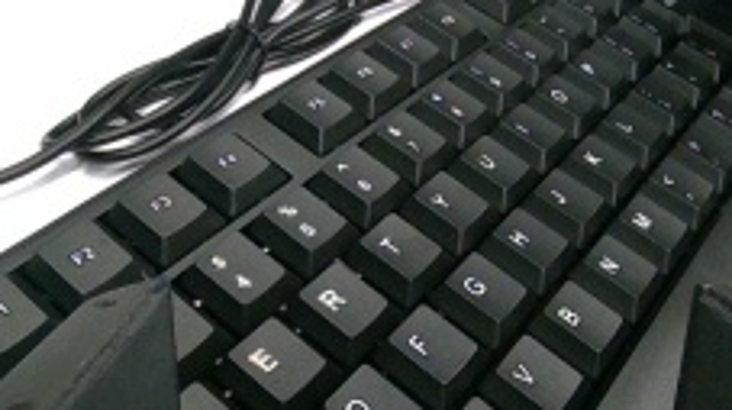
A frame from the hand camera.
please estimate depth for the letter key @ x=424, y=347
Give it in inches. 5.2
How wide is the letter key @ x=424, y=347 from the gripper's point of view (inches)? 0.7
